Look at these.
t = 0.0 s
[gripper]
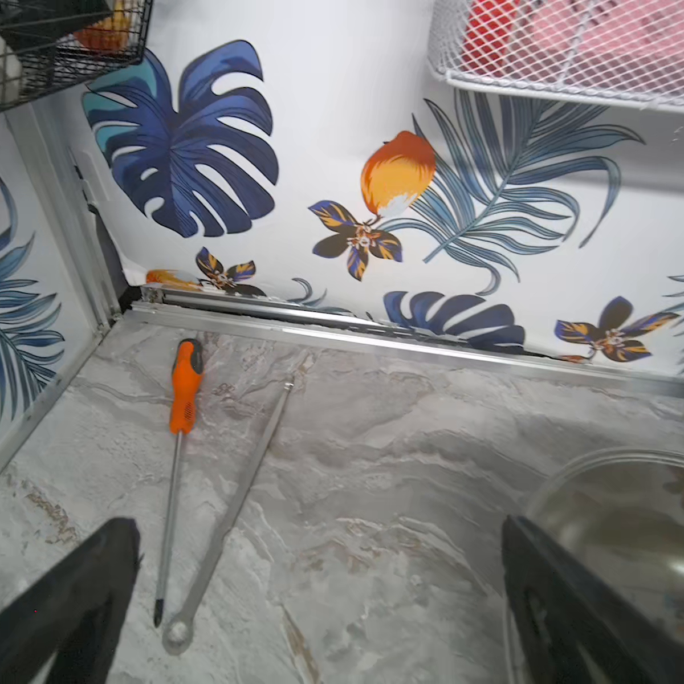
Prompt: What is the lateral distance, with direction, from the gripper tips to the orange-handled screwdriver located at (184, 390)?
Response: 14.2 cm to the left

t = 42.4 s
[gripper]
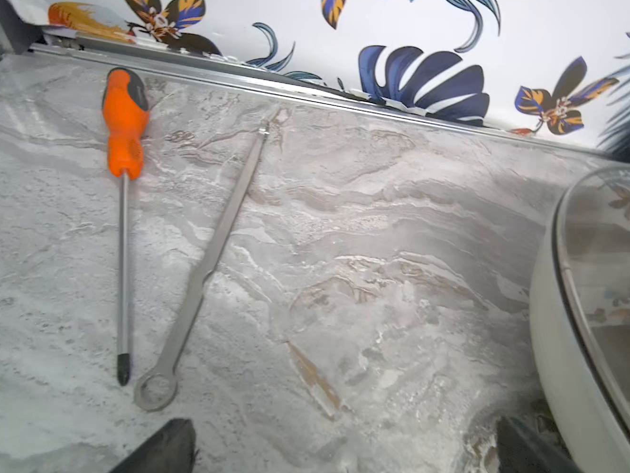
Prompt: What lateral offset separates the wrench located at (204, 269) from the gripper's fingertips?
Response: 9.7 cm to the left

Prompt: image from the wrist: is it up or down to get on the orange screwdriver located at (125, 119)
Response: Up

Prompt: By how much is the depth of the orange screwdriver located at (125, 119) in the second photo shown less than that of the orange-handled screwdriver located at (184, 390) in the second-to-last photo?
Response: 14.7 cm

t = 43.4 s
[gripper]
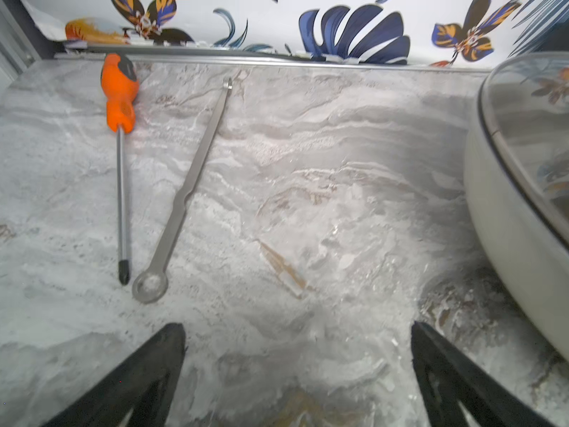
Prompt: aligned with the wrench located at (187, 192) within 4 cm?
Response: Nope

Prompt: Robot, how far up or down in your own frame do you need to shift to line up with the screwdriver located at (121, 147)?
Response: 3.2 cm up

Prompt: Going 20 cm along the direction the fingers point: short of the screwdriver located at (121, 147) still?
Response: Nope

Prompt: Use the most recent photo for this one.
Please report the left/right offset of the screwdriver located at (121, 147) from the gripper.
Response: 15.8 cm to the left

